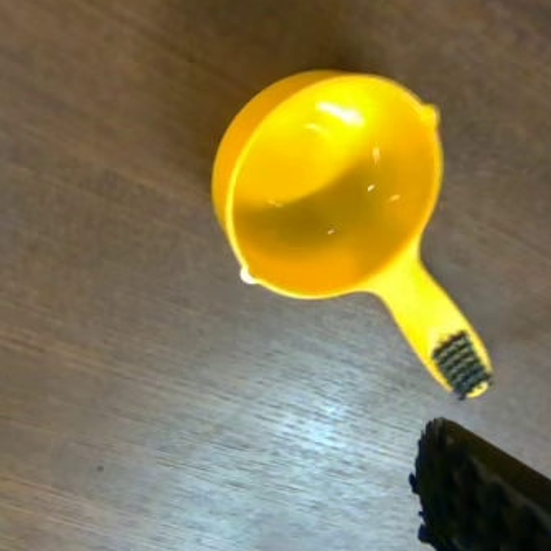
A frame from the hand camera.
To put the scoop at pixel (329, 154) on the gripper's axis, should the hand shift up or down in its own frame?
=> Shift up.
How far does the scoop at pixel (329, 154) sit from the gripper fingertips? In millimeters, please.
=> It's 109 millimeters.
